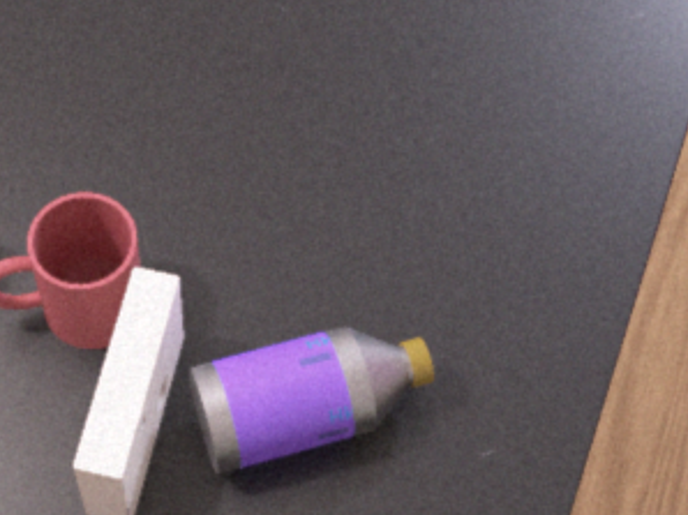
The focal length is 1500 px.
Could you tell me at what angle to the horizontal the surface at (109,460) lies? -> 1 deg.
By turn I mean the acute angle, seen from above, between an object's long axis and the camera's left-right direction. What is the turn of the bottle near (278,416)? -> 18 deg.
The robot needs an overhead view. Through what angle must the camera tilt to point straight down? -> 28 deg.
